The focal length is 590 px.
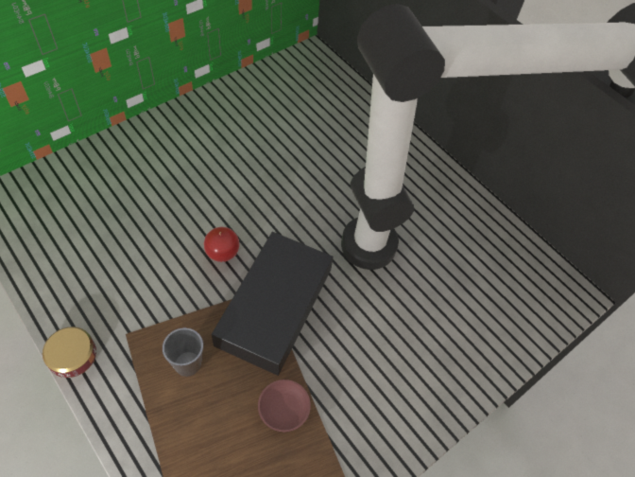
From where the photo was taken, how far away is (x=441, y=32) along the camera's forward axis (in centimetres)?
79.7

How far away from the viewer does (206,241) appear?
115.8 cm

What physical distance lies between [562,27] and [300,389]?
70.6 centimetres

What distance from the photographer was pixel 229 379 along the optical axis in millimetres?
1062

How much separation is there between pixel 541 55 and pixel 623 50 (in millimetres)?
136

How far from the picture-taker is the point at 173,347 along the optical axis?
3.427 feet

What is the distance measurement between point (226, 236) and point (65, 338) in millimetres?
340

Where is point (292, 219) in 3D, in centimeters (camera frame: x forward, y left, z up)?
(126.6, 5.3, 4.1)

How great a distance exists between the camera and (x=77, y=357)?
3.382 ft

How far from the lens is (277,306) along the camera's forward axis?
1087 mm

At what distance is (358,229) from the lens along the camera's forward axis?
1165 mm

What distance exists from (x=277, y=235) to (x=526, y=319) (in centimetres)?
51.9

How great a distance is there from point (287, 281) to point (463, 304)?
0.36 meters

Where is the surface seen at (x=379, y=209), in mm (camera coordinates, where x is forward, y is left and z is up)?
(1042, -108, 50)

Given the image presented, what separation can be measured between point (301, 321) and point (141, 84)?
669 mm

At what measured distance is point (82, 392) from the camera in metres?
1.03

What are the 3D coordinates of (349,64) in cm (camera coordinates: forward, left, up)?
(154.6, -8.2, 45.1)

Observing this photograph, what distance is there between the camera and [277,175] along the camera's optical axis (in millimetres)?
1328
